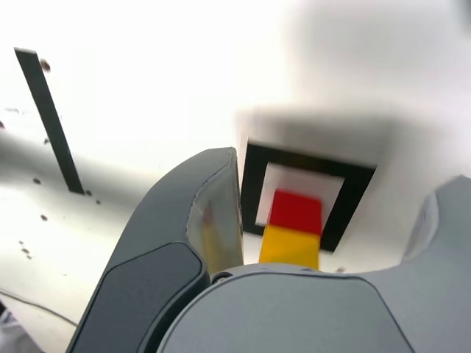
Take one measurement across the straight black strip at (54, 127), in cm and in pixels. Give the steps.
True size: about 14.8 cm
Edge pixels: (24, 49), (80, 193)
Apparent size = sqrt((80 - 24)^2 + (193 - 49)^2) = 155 px
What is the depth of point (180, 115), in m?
0.223
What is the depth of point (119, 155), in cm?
26.4
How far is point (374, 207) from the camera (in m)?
0.233
